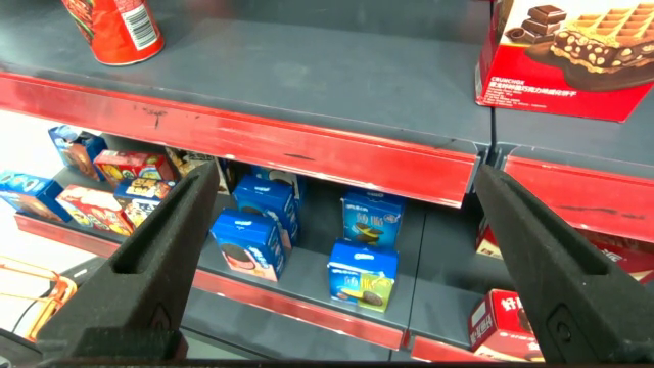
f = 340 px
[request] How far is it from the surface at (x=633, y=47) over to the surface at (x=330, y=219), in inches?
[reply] 20.7 in
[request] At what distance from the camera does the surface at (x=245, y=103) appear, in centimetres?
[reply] 27.9 cm
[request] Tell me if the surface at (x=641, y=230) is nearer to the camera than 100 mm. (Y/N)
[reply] N
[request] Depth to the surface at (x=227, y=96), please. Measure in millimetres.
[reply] 286 mm
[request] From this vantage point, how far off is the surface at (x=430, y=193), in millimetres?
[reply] 254 mm
